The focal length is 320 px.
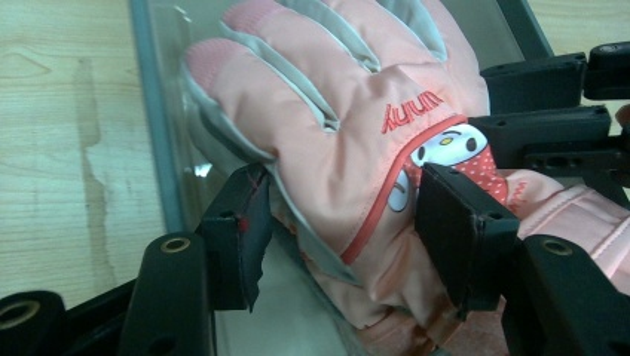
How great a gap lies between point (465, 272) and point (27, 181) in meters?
0.19

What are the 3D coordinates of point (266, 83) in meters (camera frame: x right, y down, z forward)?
(-0.014, -0.027, 0.092)

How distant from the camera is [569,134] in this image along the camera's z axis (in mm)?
101

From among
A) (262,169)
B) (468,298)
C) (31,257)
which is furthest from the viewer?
(31,257)

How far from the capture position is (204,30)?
18.0 centimetres

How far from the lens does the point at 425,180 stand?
8.6 centimetres

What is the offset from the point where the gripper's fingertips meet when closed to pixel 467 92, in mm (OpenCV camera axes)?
(46, -39, 3)

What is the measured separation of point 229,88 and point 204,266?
53 millimetres

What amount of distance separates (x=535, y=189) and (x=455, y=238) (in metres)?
0.04

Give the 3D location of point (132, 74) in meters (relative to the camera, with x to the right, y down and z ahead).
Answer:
(-0.105, -0.060, 0.185)

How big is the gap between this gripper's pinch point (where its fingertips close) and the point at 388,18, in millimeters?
67

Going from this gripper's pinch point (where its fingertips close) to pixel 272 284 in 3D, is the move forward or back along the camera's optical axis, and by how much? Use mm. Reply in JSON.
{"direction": "forward", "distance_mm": 57}

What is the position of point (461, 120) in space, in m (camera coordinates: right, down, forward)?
(0.046, -0.018, 0.102)

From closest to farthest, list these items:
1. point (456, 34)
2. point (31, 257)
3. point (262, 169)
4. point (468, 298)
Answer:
point (468, 298), point (262, 169), point (456, 34), point (31, 257)

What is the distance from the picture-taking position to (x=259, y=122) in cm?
8.9

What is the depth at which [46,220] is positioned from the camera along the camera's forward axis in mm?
150

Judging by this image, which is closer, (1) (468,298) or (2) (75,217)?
(1) (468,298)

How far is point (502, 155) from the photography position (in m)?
0.11

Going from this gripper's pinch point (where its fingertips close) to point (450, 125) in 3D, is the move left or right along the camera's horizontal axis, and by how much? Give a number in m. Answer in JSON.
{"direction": "right", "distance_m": 0.033}

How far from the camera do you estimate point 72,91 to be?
0.563ft

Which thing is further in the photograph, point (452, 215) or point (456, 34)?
point (456, 34)

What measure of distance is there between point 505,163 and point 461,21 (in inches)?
5.31

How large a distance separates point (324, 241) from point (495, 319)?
0.05m

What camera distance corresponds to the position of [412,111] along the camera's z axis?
9.7cm

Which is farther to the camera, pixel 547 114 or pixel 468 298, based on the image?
pixel 547 114

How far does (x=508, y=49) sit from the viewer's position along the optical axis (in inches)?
7.38
